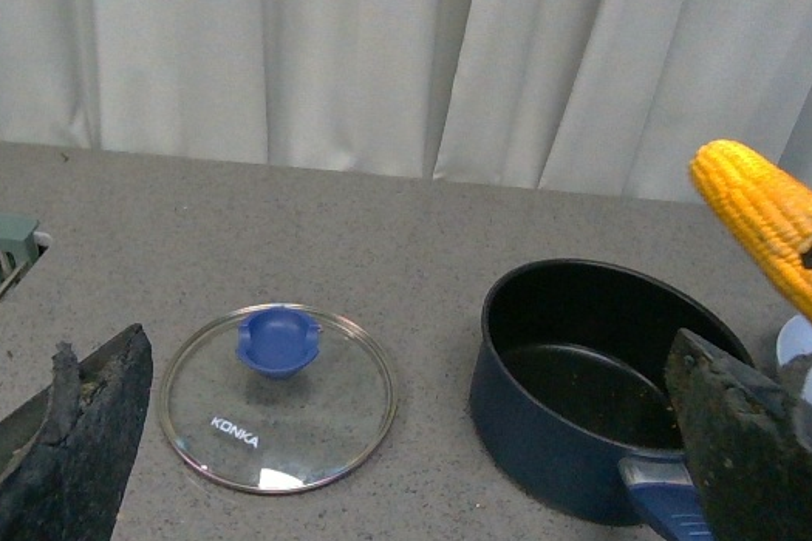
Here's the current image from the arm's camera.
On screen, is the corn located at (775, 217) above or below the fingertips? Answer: Above
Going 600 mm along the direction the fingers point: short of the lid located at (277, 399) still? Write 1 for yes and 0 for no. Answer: 0
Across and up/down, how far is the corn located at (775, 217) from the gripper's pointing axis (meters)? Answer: Right: 0.190 m, down: 0.069 m
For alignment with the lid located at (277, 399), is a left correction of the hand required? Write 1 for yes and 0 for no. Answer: 1
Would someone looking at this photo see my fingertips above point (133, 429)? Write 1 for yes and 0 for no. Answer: 1
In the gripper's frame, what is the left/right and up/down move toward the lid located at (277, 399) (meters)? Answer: Left: 0.060 m, down: 0.257 m
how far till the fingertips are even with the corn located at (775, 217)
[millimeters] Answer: 173 mm
